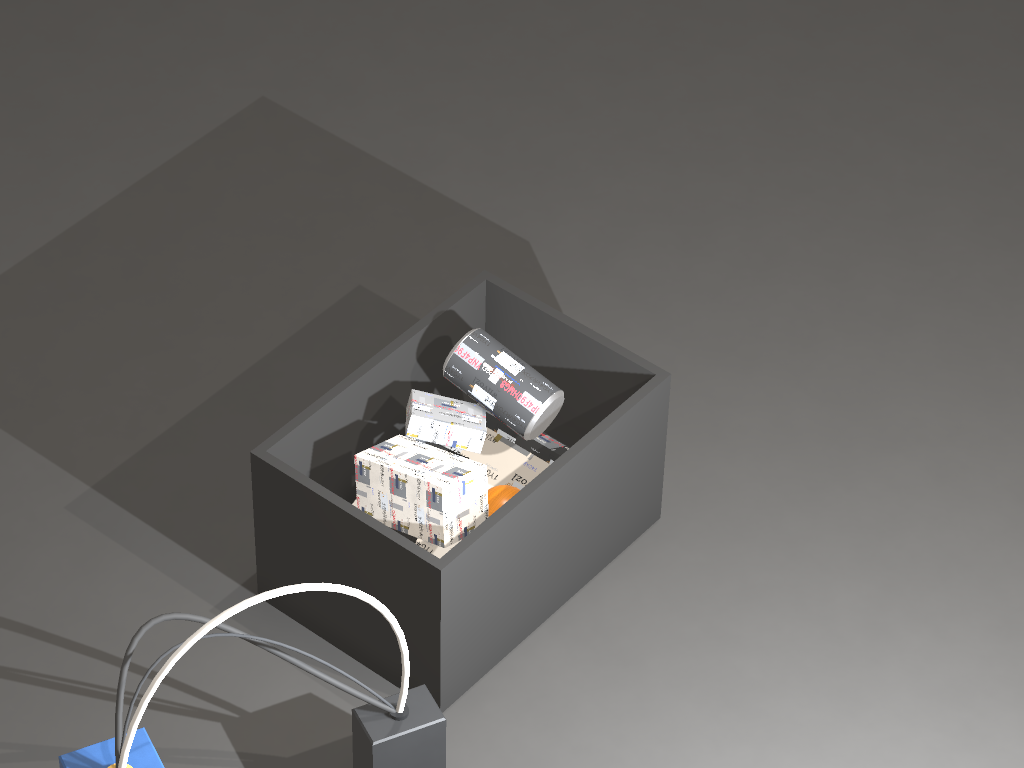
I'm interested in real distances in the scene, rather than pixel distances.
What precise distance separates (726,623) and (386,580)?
1.329ft

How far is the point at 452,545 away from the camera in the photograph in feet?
10.831

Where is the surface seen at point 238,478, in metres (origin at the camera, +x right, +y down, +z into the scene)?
(-0.309, 0.107, 3.466)

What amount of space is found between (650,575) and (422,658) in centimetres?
31.8

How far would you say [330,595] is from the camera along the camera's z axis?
323.3 cm

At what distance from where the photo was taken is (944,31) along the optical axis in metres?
4.109

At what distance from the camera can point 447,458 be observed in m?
3.186

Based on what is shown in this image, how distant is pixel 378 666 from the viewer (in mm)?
3246

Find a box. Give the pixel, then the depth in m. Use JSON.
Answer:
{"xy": [422, 490], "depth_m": 3.146}

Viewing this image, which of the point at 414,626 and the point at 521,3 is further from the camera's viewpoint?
the point at 521,3

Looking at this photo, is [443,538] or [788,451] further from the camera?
[788,451]

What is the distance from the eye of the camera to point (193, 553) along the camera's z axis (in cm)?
338.0

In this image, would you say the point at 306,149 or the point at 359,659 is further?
the point at 306,149

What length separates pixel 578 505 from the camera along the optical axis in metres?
3.250

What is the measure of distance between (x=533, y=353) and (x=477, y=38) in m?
0.798

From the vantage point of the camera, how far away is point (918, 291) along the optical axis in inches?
146.57

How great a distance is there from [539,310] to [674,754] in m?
0.515

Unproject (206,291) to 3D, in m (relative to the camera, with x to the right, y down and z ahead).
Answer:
(-0.368, -0.111, 3.697)
